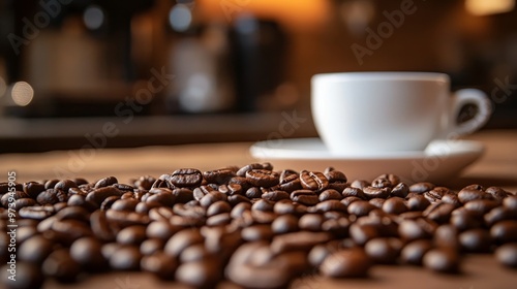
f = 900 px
With the white saucer at pixel (372, 165) as zero, what's the depth of the cup handle at pixel (462, 102), in centimetres? A rough figure will do.
About 11cm
Of the spot at (66, 219) and the cup rim, which sits deeper in the scene?
The cup rim
Looking at this photo, what's the depth of the white coffee cup, in centimetres? A rough figure will do.
About 48cm
How far off is the spot at (152, 235) from whoever took this picture, in centimetres? A rough figure will do.
About 31cm
Now find how far the white coffee cup at pixel (390, 109) is from the white saucer at pixel (372, 165). Answer in centimetres. A rough figure will do.
About 7cm
The spot at (405, 83) is how far from the camera, in centimetres? A rough figure will do.
About 48cm
From this vantage point, how far off is the spot at (326, 122), in centimetres? A rough figure will do.
About 50cm
